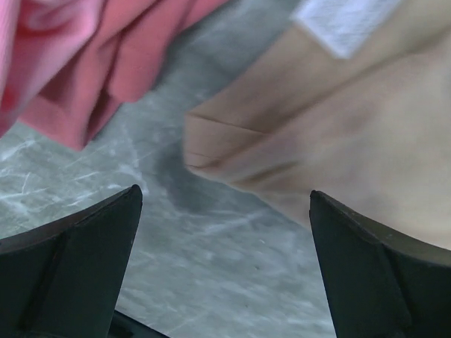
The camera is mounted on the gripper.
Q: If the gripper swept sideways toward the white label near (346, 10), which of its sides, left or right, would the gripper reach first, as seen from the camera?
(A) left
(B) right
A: (A) left
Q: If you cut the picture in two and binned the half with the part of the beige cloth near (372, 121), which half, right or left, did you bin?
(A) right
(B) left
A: (A) right
